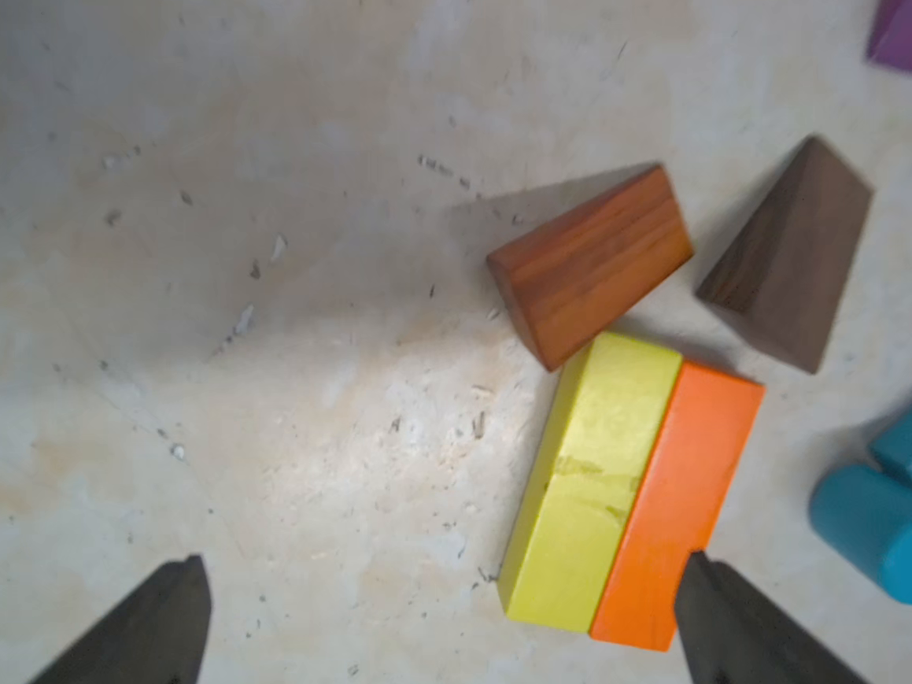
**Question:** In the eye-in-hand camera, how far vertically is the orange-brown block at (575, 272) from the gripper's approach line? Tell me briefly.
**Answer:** Estimate: 2.7 centimetres up.

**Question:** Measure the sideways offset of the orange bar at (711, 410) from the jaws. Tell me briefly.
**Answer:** Probably 8.4 centimetres to the right.

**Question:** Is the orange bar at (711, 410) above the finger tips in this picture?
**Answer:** Yes.

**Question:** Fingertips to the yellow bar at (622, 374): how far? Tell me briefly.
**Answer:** Close to 8.2 centimetres.

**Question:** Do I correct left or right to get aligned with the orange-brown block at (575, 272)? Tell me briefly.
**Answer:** Right for the orange-brown block at (575, 272).

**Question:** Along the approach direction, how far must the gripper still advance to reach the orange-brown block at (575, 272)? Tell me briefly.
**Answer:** Close to 6.2 centimetres.

